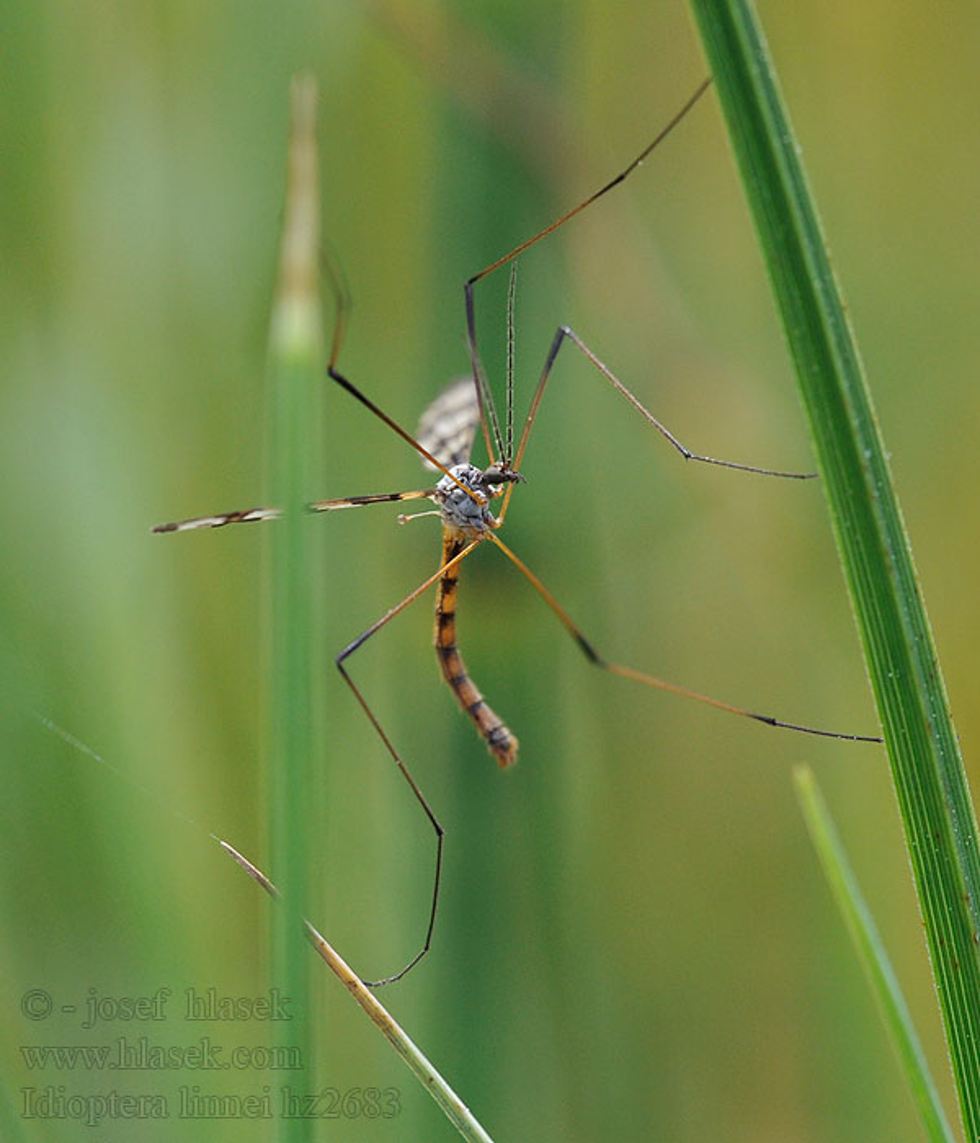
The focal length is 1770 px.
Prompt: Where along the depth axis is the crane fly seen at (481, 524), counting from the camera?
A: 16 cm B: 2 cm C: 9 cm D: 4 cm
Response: D

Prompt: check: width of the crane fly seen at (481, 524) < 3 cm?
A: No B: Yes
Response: B

